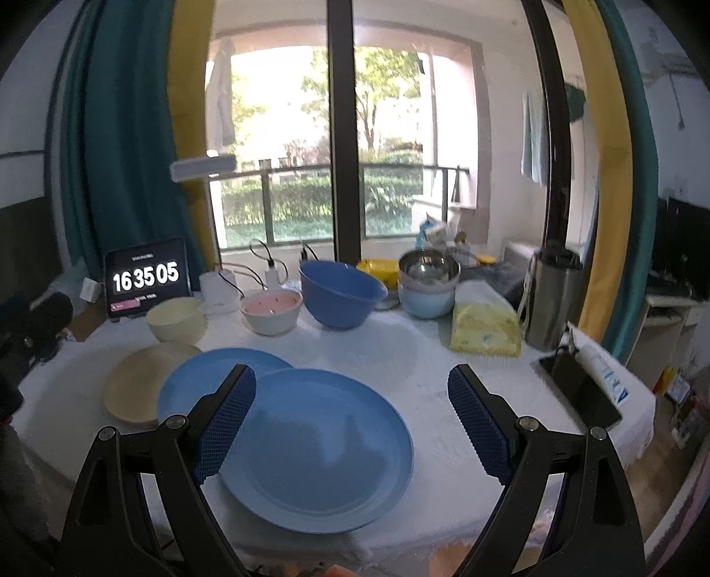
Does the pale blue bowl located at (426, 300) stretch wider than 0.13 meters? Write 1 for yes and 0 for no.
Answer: 0
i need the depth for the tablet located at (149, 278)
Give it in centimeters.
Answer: Roughly 53.6 centimeters from the viewpoint.
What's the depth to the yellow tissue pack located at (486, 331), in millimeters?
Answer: Somewhere near 386 millimeters.
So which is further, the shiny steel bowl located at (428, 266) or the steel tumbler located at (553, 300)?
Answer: The shiny steel bowl, by depth.
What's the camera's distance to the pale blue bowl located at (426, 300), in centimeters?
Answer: Depth: 46.5 centimeters.
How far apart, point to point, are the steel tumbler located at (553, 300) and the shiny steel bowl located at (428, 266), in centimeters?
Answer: Approximately 24.9 centimeters.
